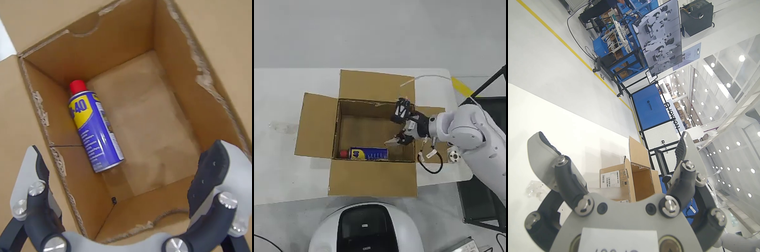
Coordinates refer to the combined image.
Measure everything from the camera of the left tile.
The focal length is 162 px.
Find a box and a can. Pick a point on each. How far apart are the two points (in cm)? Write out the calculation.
Box: pixel (217, 51), depth ~ 18.7 cm
Can: pixel (94, 132), depth ~ 30.9 cm
Gap across the image ~ 19.4 cm
Depth gap = 30.9 - 18.7 = 12.2 cm
Distance = sqrt(gap across the image**2 + depth gap**2) = sqrt(19.4**2 + 12.2**2) = 22.9 cm
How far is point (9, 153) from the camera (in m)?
0.22
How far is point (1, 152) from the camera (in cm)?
22.6
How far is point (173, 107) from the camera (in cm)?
34.6
